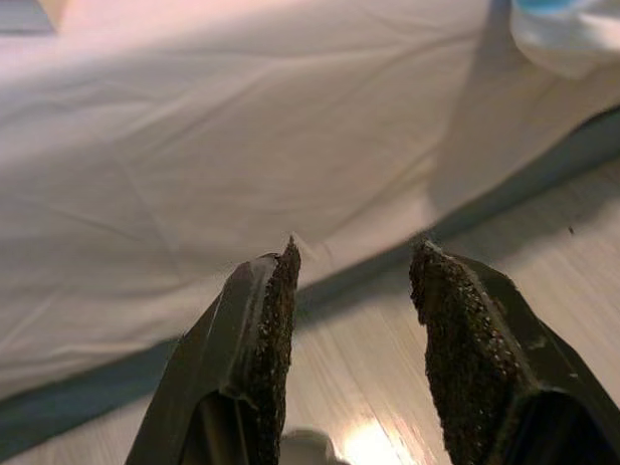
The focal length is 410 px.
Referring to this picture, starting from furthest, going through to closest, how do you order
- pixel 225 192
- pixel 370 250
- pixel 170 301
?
1. pixel 370 250
2. pixel 170 301
3. pixel 225 192

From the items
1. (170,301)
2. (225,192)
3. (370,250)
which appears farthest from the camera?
(370,250)

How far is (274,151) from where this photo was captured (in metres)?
0.25

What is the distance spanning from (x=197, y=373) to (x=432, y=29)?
247mm

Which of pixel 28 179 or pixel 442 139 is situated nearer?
pixel 28 179

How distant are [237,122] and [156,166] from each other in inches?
2.01

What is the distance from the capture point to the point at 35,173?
199 mm

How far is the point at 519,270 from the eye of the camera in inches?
23.79

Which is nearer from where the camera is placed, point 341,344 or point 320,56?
point 320,56

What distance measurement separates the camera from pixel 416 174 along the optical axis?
0.34 m

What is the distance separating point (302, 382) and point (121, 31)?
0.45 m

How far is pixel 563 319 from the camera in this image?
1.869 feet

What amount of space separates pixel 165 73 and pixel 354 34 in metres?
0.10

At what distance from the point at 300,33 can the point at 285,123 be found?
0.164ft

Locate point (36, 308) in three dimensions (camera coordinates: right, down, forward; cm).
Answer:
(-17.3, 4.8, 26.0)

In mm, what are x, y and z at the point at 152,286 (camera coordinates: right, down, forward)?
(-113, 39, 293)

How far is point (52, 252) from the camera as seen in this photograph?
0.24 meters

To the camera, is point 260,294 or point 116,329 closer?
point 260,294

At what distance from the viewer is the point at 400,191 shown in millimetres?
342

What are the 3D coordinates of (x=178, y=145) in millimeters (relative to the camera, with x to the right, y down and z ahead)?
(-71, -47, 221)

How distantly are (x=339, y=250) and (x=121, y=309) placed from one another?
18.0 cm

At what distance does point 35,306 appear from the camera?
0.849ft

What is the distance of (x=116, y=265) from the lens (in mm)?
265
